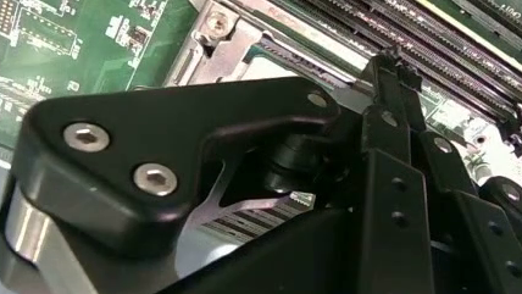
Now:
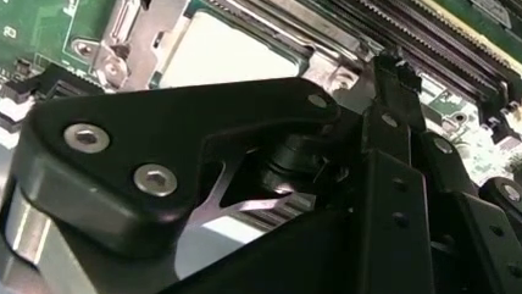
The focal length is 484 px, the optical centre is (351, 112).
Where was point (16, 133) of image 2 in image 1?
hidden
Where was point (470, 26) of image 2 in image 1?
[502, 51]
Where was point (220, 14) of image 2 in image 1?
[274, 58]
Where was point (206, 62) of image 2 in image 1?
hidden
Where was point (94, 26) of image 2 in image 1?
[155, 75]
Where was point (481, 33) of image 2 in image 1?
[511, 56]
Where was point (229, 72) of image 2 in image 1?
hidden
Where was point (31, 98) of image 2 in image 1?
hidden
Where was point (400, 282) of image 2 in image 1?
on the gripper
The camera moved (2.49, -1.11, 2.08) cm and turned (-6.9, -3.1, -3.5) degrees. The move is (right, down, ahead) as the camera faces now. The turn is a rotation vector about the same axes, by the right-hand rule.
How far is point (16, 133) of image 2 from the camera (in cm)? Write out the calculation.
Match in image 1: hidden, so can't triangulate
Estimated depth ≈ 18.8 cm
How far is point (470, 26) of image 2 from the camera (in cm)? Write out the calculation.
Match in image 1: (502, 51)
Lens distortion: small
With the camera's turn undone = (502, 51) rotated by (6.9, 3.1, 3.5) degrees = (540, -1)
Parallax in x = 540 − 470 = 70 px
Pixels from centre = 540 − 351 = 189 px
Depth = (focal length × move right − pixels from centre × move ahead) ÷ parallax = (484 × 2.49 − 189 × 2.08) ÷ 70 = (1205.16 − 393.12) ÷ 70 = 812.04 ÷ 70 = 11.6 cm
